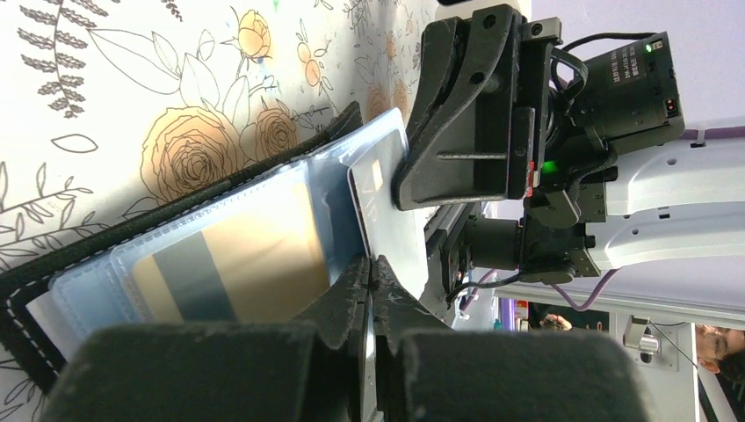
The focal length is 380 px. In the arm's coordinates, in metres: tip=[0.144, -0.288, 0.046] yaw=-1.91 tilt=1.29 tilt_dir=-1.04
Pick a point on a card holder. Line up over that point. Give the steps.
Card holder: at (24, 281)
Where the gripper would land: (287, 256)
Gap right in the image ≈ -0.093 m
Gap up in the image ≈ 0.008 m, after correcting for the viewing angle (in raw pixels, the point is below the landing spot)
Image right, in the arm's axes = (cos(yaw), sin(yaw)) = (cos(-1.91), sin(-1.91)) = (-0.333, -0.943)
Image up, in the arm's axes = (-sin(yaw), cos(yaw)) = (0.943, -0.333)
Move = gap right · image right + gap up · image up = -0.093 · (-0.333, -0.943) + 0.008 · (0.943, -0.333) = (0.039, 0.085) m
Target = tip + move = (0.144, -0.288) + (0.039, 0.085) = (0.183, -0.203) m
Length of the move = √(0.039² + 0.085²) = 0.094 m
Lined up already (within 0.02 m)? 0.094 ≥ 0.02, so no
